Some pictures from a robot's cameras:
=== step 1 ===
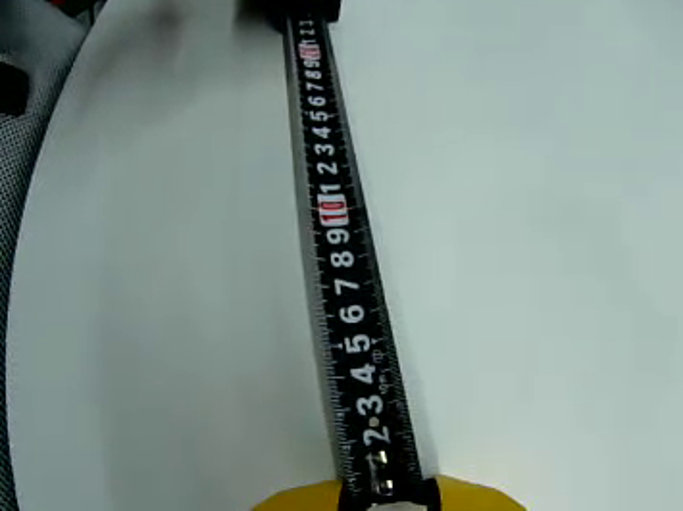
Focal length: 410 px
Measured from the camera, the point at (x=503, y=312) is 13.2cm away.
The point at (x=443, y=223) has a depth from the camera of 14.8cm.
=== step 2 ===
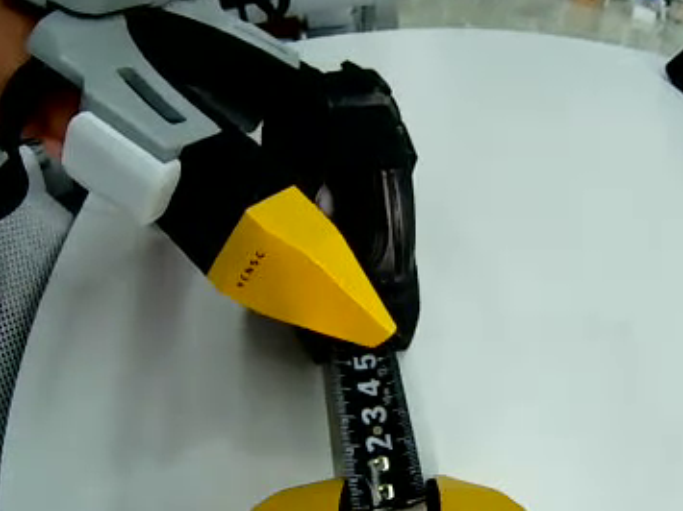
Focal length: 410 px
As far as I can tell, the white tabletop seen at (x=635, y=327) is 14.7cm from the camera.
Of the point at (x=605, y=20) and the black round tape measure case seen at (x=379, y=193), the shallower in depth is the black round tape measure case seen at (x=379, y=193).
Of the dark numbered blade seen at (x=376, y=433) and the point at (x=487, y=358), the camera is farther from the point at (x=487, y=358).
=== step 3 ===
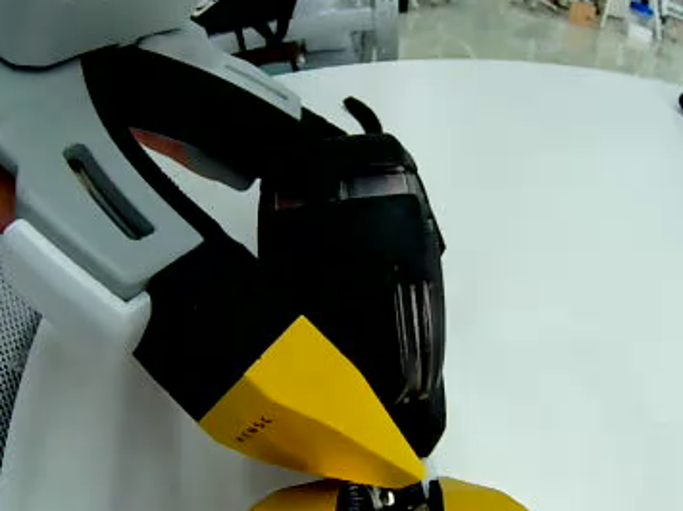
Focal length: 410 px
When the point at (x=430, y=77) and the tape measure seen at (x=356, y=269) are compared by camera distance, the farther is the point at (x=430, y=77).
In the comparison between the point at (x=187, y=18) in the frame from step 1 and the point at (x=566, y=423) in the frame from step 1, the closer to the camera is the point at (x=566, y=423) in the frame from step 1.
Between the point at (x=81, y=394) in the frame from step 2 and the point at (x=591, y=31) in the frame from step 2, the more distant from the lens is the point at (x=591, y=31) in the frame from step 2.
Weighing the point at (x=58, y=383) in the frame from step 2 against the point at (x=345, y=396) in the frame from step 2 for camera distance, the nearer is the point at (x=345, y=396) in the frame from step 2.
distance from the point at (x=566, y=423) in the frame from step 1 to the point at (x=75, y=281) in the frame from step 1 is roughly 20.8cm
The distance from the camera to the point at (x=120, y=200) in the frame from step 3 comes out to 7.7cm.
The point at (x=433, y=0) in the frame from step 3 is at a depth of 333.7cm.
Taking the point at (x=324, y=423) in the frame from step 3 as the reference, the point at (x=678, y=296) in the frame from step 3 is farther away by 8.7cm.
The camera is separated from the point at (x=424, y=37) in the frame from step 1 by 19.8cm.
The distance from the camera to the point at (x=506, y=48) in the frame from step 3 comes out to 240.1cm.
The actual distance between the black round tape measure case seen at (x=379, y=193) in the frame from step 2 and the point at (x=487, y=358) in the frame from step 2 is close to 7.9cm.
